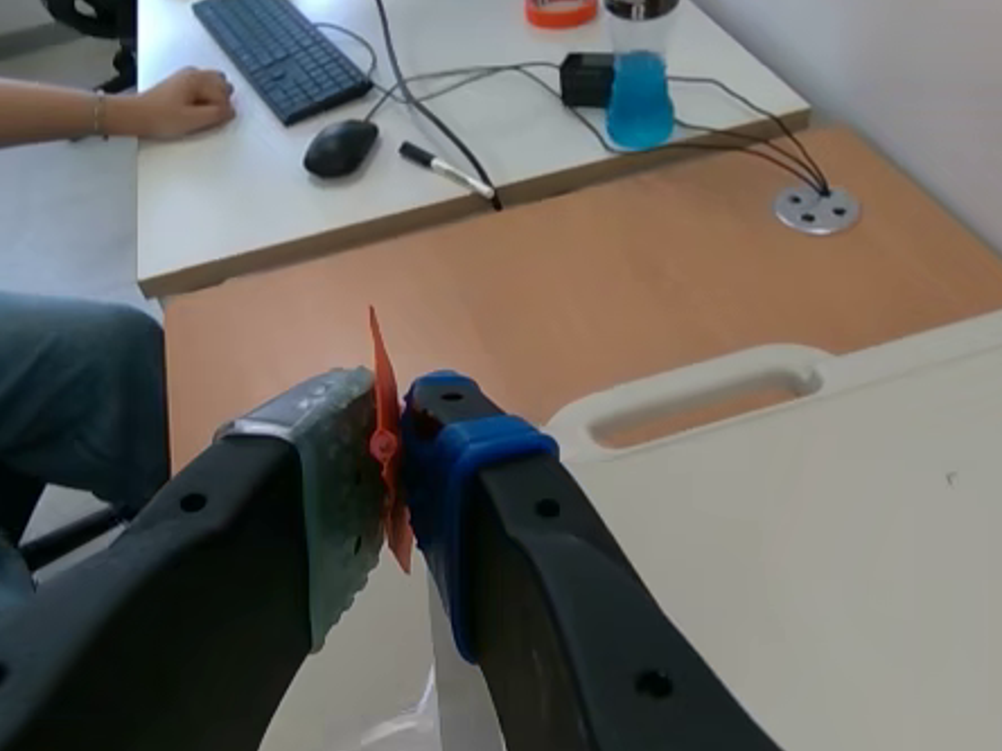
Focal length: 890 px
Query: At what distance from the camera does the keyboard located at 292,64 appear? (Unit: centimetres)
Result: 106.1 cm
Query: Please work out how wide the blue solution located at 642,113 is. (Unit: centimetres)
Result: 5.7 cm
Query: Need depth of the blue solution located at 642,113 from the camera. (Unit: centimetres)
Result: 86.9 cm
